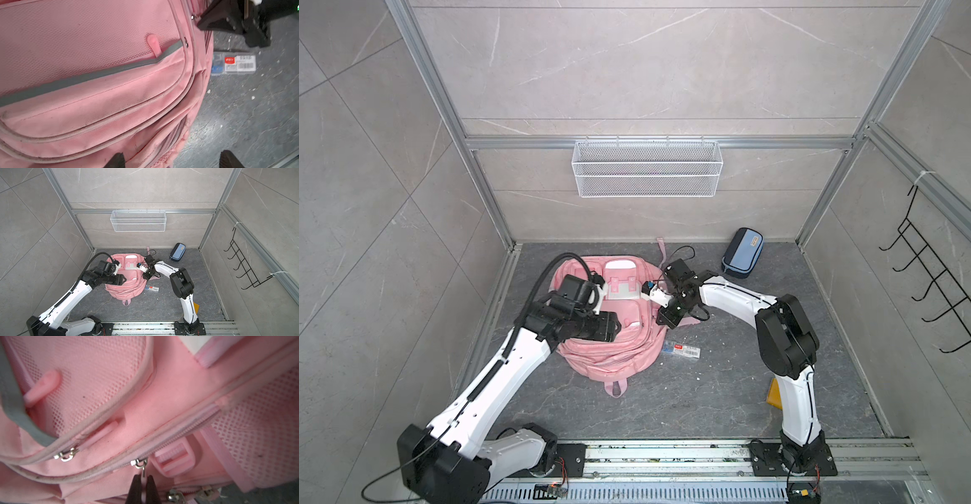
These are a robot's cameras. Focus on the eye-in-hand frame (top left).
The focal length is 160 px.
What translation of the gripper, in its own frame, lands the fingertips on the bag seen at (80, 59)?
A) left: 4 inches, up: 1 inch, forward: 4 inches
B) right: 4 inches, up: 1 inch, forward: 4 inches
A
